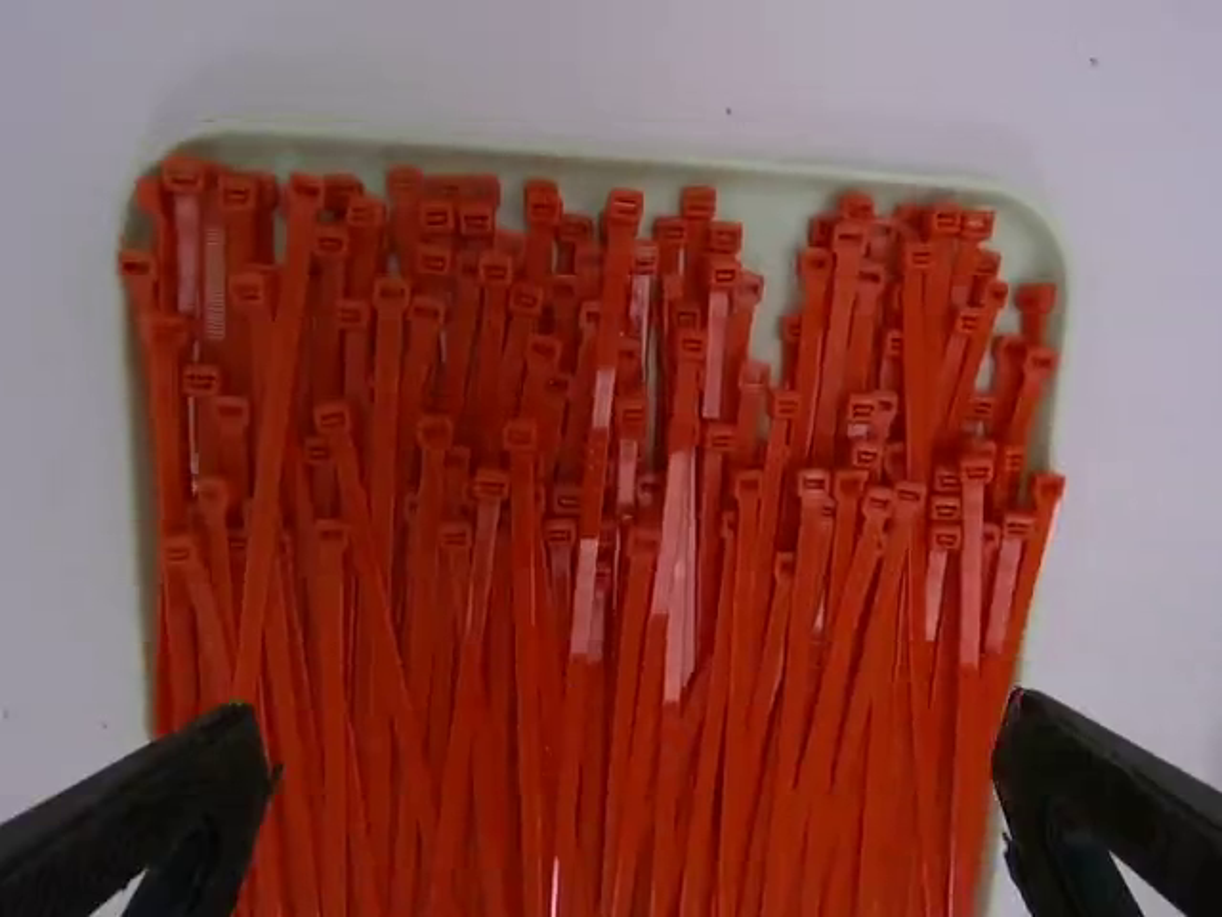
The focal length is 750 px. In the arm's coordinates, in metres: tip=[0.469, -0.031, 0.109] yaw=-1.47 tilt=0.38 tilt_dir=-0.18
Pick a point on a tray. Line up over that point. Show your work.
Tray: pixel (774, 182)
Spot straight below the gripper: (583, 551)
Error right in the picture: about 0.055 m
Error up in the picture: about 0.104 m
Picture right, in the arm's axes = (cos(yaw), sin(yaw)) = (cos(-1.47), sin(-1.47)) = (0.101, -0.995)
Picture up, in the arm's axes = (-sin(yaw), cos(yaw)) = (0.995, 0.101)
Move = error right * picture right + error up * picture up = 0.055 * (0.101, -0.995) + 0.104 * (0.995, 0.101) = (0.109, -0.044) m
New position = tip + move = (0.469, -0.031) + (0.109, -0.044) = (0.578, -0.075) m
Length of the move = sqrt(0.109^2 + (-0.044)^2) = 0.118 m
Lined up before the move (within 0.02 m)? 0.118 >= 0.02, so no
